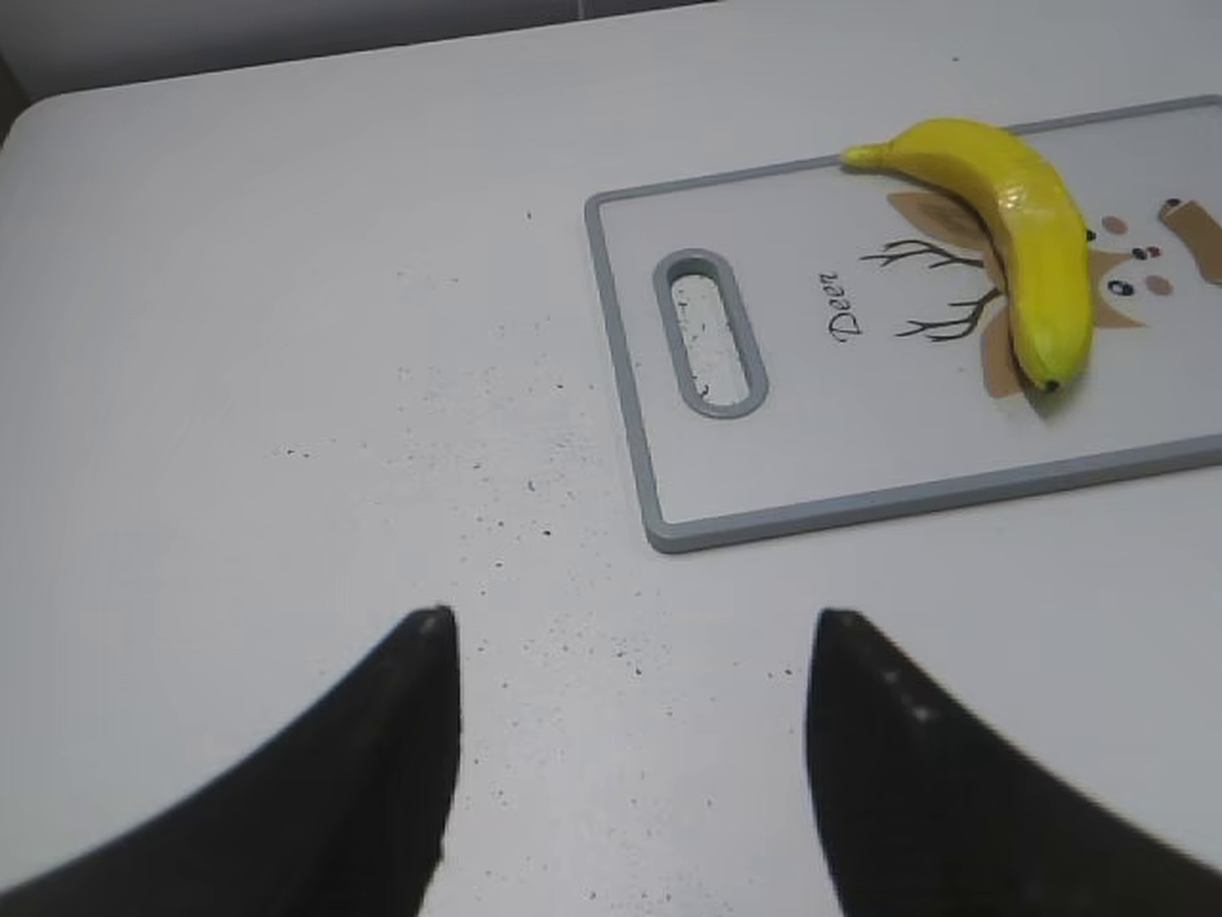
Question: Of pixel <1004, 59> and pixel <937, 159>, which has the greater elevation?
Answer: Pixel <937, 159>.

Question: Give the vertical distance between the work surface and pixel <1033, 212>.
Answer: Approximately 4.0 cm.

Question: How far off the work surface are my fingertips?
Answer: Approximately 21.7 cm.

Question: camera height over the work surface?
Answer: Approximately 33.3 cm.

